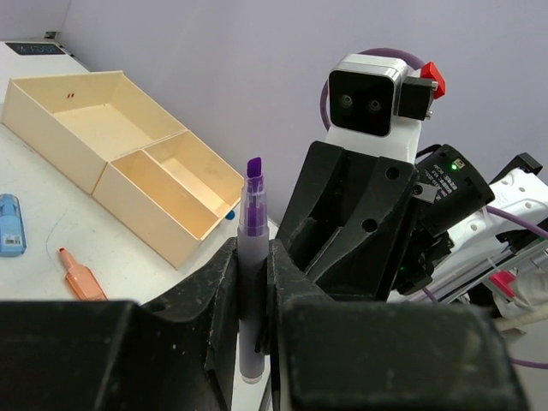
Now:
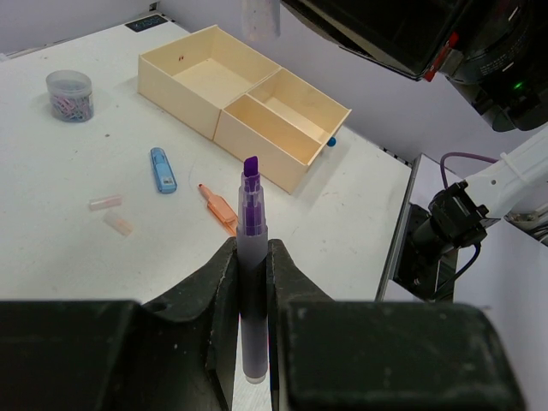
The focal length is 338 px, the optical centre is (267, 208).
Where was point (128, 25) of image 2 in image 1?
[9, 44]
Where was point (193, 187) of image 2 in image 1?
[50, 252]
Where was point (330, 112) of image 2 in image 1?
[233, 184]
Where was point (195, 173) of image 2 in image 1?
[58, 233]
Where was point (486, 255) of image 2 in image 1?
hidden
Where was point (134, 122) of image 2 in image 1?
out of view
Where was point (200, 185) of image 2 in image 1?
[62, 249]
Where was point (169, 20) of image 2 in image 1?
[66, 54]
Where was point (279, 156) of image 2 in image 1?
[169, 225]
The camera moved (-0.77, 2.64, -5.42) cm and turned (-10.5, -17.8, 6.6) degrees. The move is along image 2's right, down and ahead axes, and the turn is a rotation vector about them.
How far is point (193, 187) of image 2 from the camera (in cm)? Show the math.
Same point in image 1: (50, 252)
Lens distortion: small
Corrected for the turn = (50, 252) rotated by (10.5, 17.8, -6.6) degrees = (181, 204)
Disparity in y = 204 - 187 = 17 px
Pixels from centre = 204 - 208 = -4 px
Depth = (focal length * move down - pixels from centre * move ahead) / disparity = (338 * 2.64 - (-4) * (-5.42)) / 17 = (892.32 - 21.68) / 17 = 870.64 / 17 = 51.2 cm
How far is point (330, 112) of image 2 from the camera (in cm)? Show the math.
Same point in image 1: (233, 184)
Lens distortion: small
Corrected for the turn = (233, 184) rotated by (10.5, 17.8, -6.6) degrees = (333, 117)
Disparity in y = 117 - 112 = 5 px, too small to triangulate
Depth ≈ 69.4 cm
